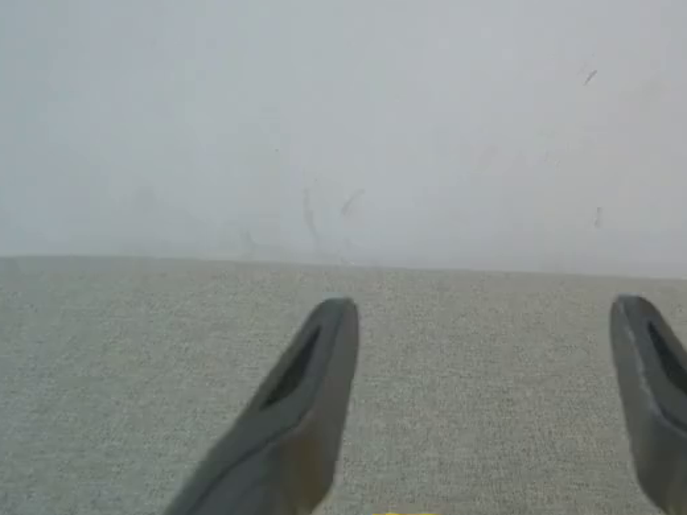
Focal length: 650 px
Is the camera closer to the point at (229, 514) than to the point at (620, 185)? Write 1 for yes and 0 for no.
1
